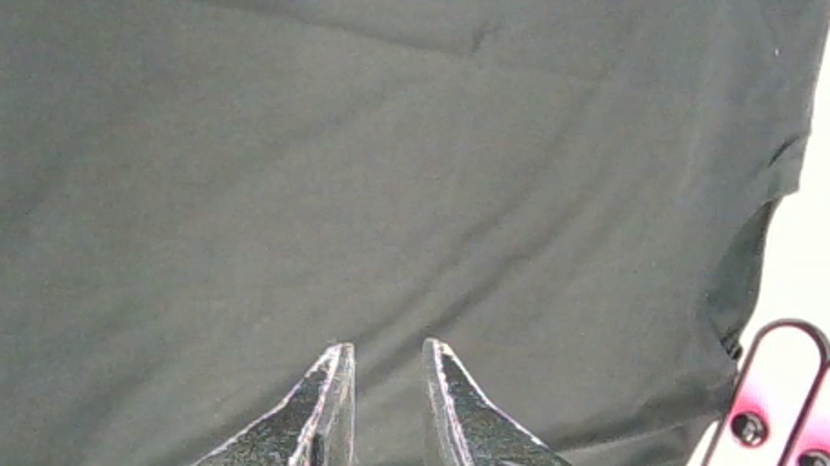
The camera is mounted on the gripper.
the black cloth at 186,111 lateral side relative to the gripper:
Left
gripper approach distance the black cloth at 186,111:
0.148 m
